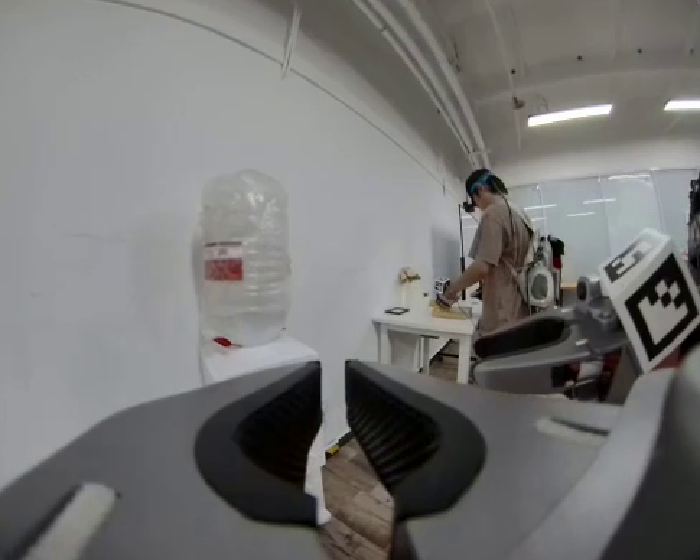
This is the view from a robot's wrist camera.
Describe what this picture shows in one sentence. Seen past a dark gripper's jaws, a large clear plastic container with a red and white label stands on a white surface by a white wall, while a person wearing headgear works at a white table in the background.
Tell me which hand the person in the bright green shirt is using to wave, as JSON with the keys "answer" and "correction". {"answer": null, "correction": "The person's shirt is a brownish tan, not bright green, and they are working at a table rather than waving."}
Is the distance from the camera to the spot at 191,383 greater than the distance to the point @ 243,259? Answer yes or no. yes
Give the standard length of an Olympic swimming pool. 50 metres
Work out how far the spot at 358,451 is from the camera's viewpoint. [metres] 1.113m
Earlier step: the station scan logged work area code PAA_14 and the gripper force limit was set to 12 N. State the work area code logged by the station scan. PAA_14
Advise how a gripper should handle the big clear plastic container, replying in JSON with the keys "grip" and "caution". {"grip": "hold it gently and evenly around its sides", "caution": "the thin plastic looks easy to dent, so avoid squeezing hard"}
